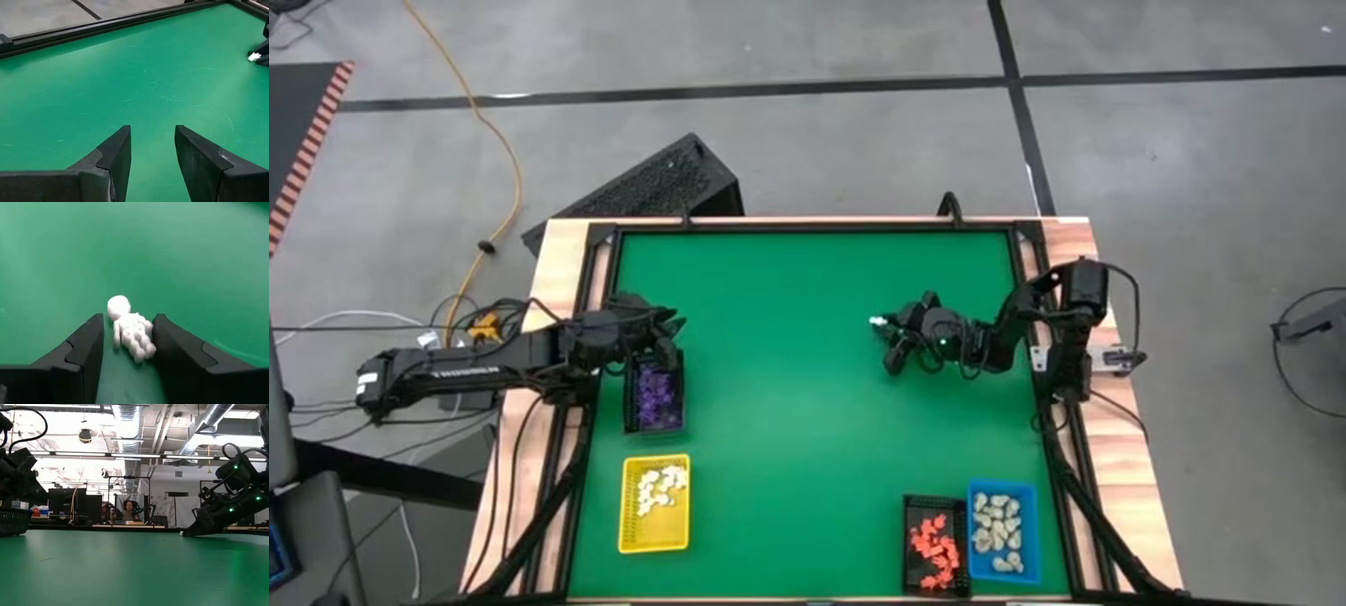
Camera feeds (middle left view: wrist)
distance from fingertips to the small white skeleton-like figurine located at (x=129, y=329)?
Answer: 8 millimetres
